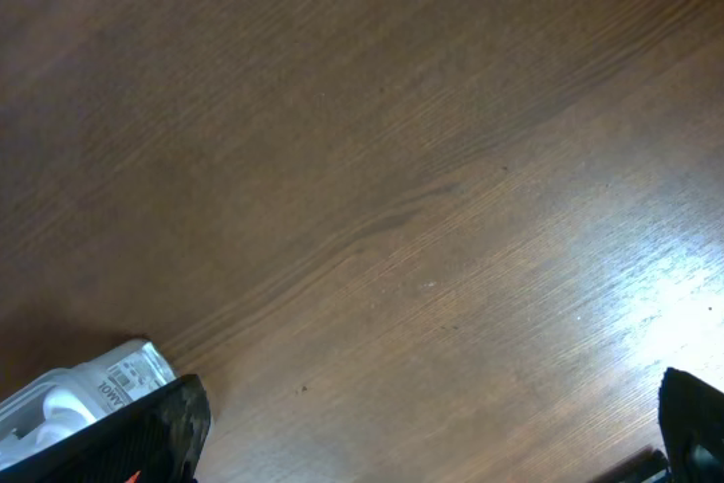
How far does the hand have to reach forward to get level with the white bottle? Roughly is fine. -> roughly 16 centimetres
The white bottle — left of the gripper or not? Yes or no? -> yes
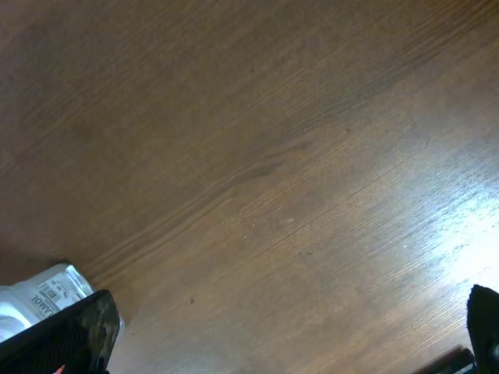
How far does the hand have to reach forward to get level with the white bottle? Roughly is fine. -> roughly 16 centimetres
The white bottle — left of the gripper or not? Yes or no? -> yes
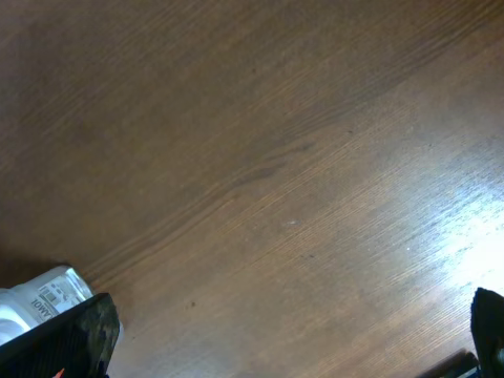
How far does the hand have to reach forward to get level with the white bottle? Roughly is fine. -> roughly 16 centimetres
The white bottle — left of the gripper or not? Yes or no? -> yes
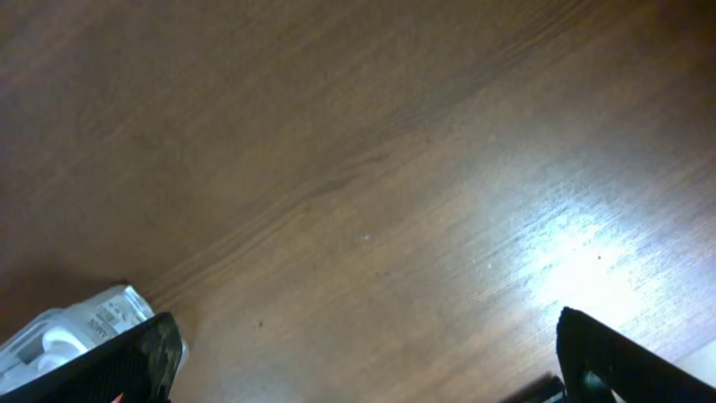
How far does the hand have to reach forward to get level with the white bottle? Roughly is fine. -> roughly 15 centimetres
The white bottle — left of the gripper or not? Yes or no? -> yes
